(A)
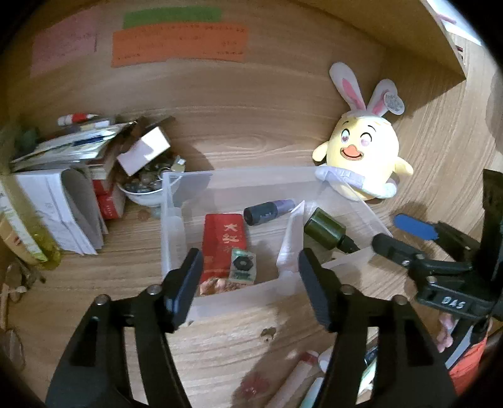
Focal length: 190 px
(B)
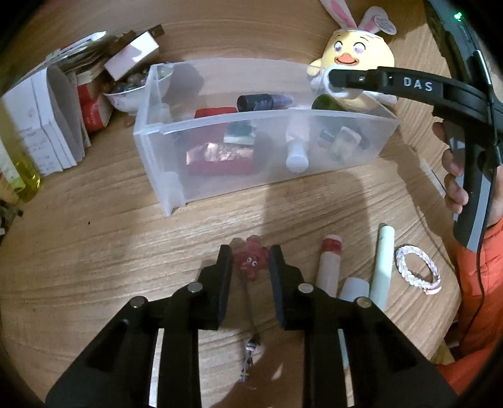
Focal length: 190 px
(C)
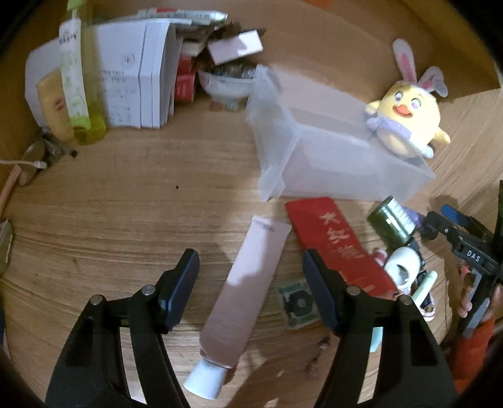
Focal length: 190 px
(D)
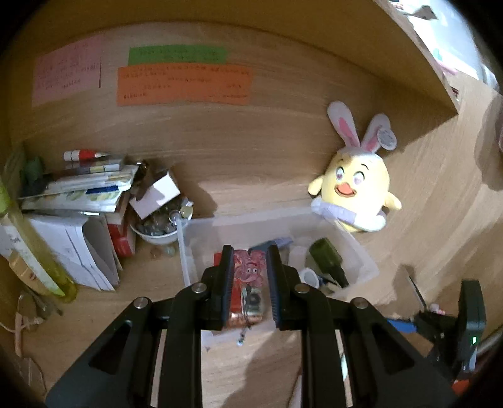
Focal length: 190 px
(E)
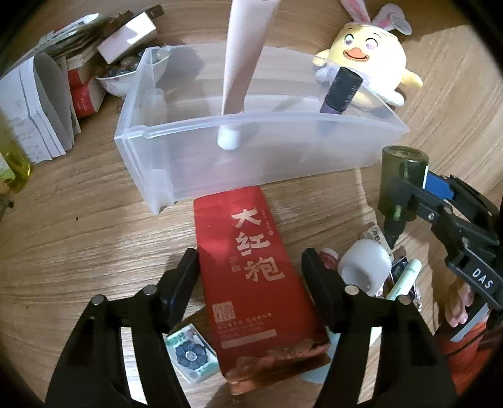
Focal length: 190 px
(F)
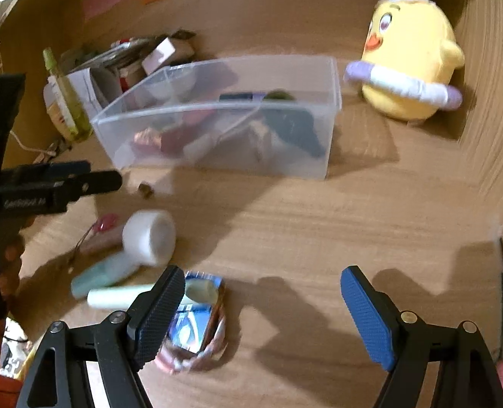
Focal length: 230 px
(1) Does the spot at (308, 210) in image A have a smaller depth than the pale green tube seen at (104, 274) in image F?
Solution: no
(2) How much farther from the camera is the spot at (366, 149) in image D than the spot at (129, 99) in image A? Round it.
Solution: 0.12 meters
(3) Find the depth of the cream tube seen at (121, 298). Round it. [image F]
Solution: 0.13 meters
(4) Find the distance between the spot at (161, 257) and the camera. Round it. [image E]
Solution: 0.12 meters
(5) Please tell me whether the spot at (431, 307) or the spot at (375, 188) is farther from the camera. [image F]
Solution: the spot at (375, 188)
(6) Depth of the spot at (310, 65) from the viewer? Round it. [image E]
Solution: 0.22 meters
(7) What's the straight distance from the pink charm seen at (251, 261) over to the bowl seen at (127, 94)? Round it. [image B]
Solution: 0.24 meters
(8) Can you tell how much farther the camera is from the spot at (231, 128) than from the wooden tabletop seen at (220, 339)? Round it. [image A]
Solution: 0.16 meters
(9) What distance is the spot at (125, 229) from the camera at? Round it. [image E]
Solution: 0.12 meters
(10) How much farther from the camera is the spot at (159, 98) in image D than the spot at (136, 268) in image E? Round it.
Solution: 0.12 meters
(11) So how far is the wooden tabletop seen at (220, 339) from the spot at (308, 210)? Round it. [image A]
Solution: 0.25 meters
